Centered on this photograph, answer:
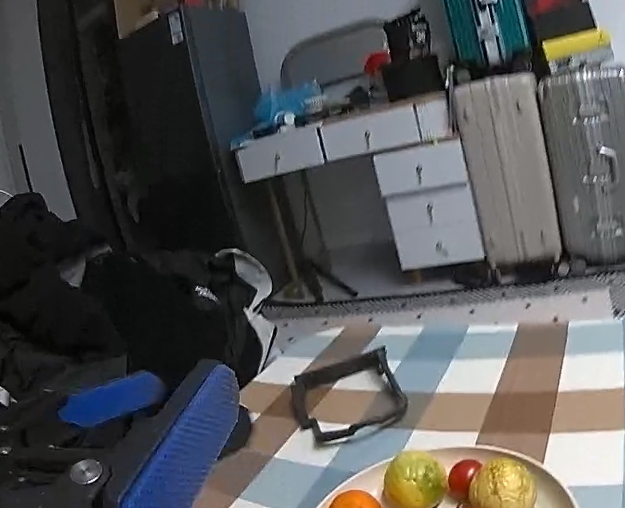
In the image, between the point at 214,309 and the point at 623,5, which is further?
the point at 623,5

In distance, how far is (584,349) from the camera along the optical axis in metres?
0.46

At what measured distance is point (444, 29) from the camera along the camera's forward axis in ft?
6.12

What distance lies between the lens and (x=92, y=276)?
3.041 ft

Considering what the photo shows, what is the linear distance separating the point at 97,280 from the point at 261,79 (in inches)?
80.29

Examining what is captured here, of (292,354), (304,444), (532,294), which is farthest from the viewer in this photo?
(532,294)

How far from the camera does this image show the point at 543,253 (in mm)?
1726

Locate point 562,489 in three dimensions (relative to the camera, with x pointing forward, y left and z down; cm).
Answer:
(27.4, -15.9, 16.4)

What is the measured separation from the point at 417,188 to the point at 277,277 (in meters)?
0.96

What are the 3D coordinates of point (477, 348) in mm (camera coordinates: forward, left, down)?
(551, -191, 113)

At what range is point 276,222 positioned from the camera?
2.57 meters

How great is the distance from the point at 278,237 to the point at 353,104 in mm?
825

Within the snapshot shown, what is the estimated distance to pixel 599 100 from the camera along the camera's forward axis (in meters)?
1.42

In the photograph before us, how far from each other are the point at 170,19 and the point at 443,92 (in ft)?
4.61

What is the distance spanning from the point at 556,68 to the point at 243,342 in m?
1.47

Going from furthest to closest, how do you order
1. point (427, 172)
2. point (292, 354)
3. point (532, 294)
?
point (427, 172)
point (532, 294)
point (292, 354)

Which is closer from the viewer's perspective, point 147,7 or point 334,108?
point 334,108

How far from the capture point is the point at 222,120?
7.683 ft

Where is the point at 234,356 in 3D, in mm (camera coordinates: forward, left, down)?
(997, 166, 208)

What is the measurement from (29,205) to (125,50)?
1877 mm

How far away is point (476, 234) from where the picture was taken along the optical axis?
6.083 feet

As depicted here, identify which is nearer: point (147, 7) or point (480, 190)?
point (480, 190)

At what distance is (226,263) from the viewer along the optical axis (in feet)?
4.12
